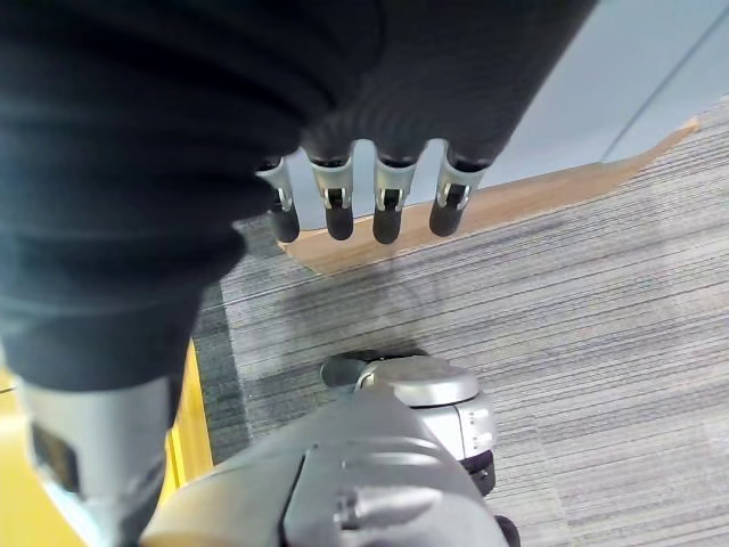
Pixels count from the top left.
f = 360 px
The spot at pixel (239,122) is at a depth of 0.057 m.
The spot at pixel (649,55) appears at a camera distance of 0.208 m.
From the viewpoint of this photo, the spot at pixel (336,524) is 0.113 m away.
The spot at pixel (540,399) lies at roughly 0.568 m from the camera.
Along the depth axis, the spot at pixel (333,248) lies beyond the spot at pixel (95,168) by 0.460 m.
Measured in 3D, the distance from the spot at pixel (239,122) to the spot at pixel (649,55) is 0.270 m.
